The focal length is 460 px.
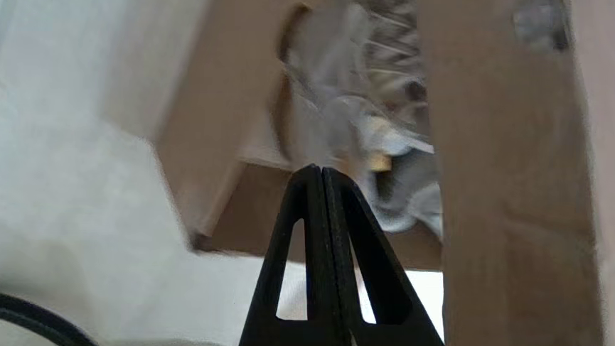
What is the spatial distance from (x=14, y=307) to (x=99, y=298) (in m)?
0.104

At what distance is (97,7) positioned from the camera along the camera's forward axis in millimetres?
319

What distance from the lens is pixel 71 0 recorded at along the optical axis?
1.018 feet

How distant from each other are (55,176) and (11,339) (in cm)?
21.2

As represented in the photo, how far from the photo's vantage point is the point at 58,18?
12.30 inches

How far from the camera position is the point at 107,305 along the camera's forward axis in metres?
0.491

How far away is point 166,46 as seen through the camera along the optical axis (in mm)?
351

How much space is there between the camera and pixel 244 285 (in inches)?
21.76

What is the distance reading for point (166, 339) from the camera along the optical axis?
1.855ft

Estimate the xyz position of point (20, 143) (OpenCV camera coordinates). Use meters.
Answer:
(-0.223, -0.023, 0.347)

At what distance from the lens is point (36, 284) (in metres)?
0.428

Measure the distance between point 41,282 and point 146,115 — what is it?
208 mm

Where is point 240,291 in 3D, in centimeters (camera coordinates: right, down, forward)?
(-8.4, 14.8, 56.3)

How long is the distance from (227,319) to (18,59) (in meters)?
0.401

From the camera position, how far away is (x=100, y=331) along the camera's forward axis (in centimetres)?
50.6

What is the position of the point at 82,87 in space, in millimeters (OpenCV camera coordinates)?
(-171, -65, 345)
